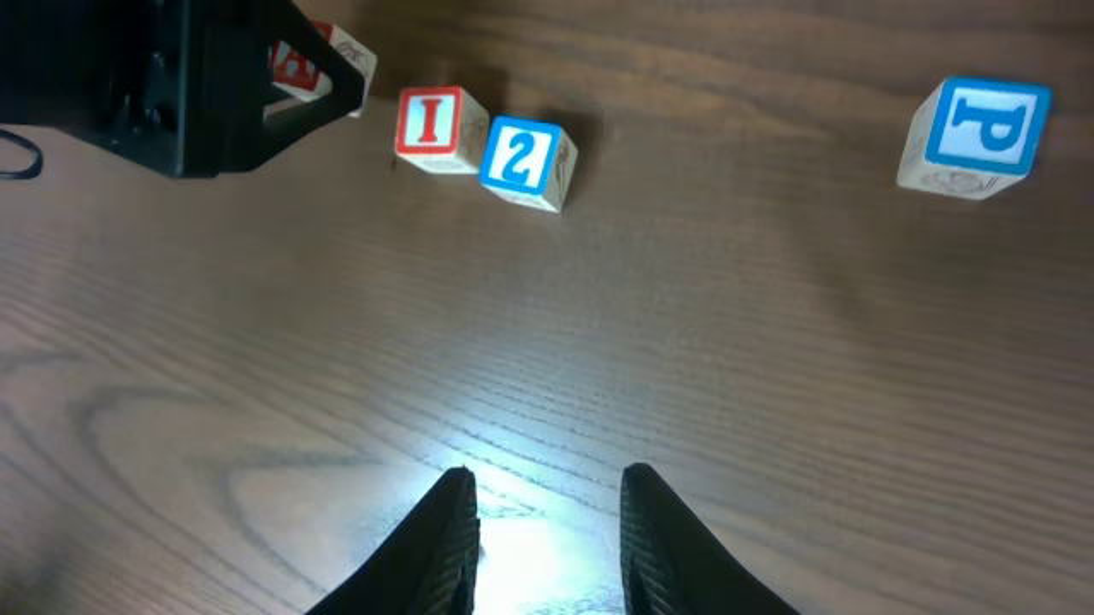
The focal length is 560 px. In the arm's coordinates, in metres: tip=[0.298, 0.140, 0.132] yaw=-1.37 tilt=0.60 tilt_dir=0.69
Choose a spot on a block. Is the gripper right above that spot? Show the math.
Block: at (978, 122)
Going straight down, the gripper lands at: (647, 419)
Error right in the picture: about 0.111 m
Error up in the picture: about 0.103 m
Picture right, in the arm's axes = (cos(yaw), sin(yaw)) = (cos(-1.37), sin(-1.37)) = (0.199, -0.980)
Picture up, in the arm's axes = (-sin(yaw), cos(yaw)) = (0.980, 0.199)
Move = error right * picture right + error up * picture up = 0.111 * (0.199, -0.980) + 0.103 * (0.980, 0.199) = (0.123, -0.088) m
Goal = tip + move = (0.298, 0.140) + (0.123, -0.088) = (0.421, 0.052) m
Length of the move = sqrt(0.123^2 + (-0.088)^2) = 0.151 m
Lined up (within 0.02 m)? 0.151 >= 0.02, so no
